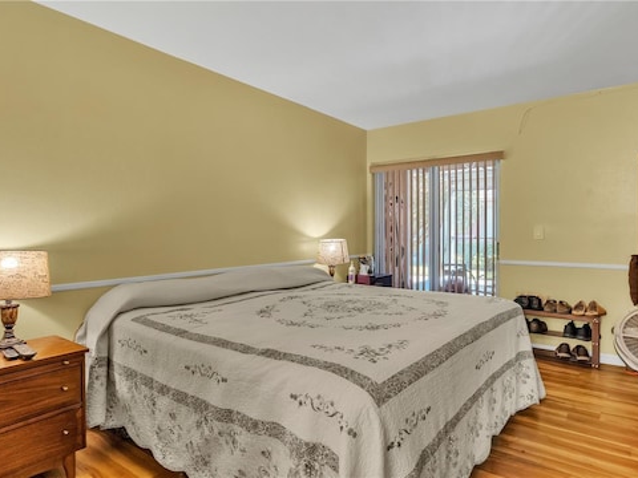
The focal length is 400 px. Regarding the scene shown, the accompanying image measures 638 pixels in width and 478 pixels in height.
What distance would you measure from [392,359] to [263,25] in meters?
2.11

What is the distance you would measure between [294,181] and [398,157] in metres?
1.47

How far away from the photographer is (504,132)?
3.93 metres

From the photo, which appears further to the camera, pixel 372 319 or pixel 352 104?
pixel 352 104

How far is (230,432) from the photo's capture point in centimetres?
158

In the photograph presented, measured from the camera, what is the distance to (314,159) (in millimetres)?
4196

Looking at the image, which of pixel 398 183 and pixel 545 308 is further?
pixel 398 183

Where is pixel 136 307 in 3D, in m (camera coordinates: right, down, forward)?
(-1.07, 0.40, 2.41)

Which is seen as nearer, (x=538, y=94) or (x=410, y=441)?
(x=410, y=441)

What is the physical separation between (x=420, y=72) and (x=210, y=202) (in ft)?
6.49

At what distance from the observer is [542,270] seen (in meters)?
3.74

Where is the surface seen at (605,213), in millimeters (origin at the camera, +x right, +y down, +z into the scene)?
(2572, -233, 3386)

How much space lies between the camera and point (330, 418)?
125cm

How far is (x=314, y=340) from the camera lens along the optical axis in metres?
1.73

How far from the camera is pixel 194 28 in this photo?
8.33 ft

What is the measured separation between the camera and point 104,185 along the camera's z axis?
8.74 feet

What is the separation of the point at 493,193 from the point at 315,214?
1.87 m

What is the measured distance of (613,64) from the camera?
2.88 m

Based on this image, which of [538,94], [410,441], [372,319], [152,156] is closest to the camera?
[410,441]

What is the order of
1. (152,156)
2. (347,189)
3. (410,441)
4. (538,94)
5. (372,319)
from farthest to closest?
(347,189)
(538,94)
(152,156)
(372,319)
(410,441)

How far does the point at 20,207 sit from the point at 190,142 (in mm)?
1189

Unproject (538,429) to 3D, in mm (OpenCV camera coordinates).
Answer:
(1306, 1129, 2262)

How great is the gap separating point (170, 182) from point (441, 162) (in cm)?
278
